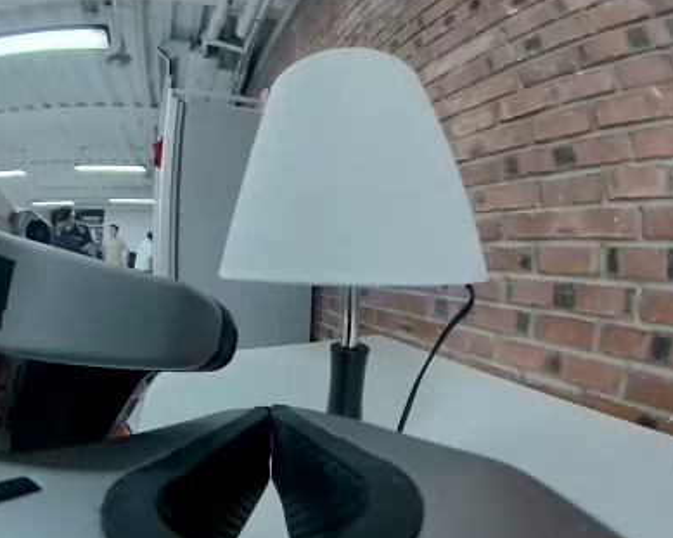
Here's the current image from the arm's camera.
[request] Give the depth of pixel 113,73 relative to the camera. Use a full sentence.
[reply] The photo places pixel 113,73 at a depth of 171 cm.
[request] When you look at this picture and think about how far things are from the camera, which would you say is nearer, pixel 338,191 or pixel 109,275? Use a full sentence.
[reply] The nearer to the camera, of pixel 338,191 and pixel 109,275, is pixel 109,275.
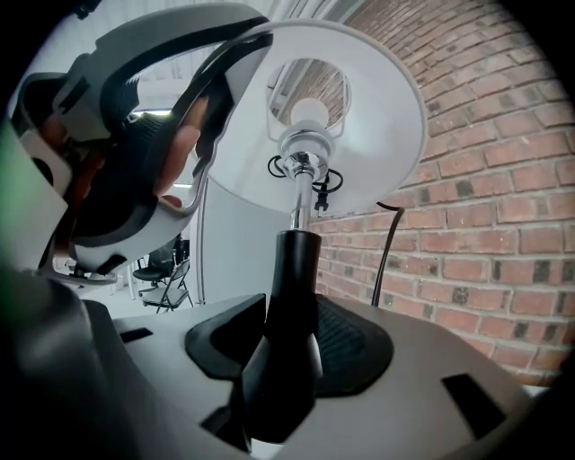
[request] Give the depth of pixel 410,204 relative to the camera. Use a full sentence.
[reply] The photo places pixel 410,204 at a depth of 29 cm.
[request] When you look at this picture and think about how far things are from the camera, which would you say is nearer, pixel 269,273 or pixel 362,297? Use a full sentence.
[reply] The nearer to the camera, of pixel 269,273 and pixel 362,297, is pixel 362,297.
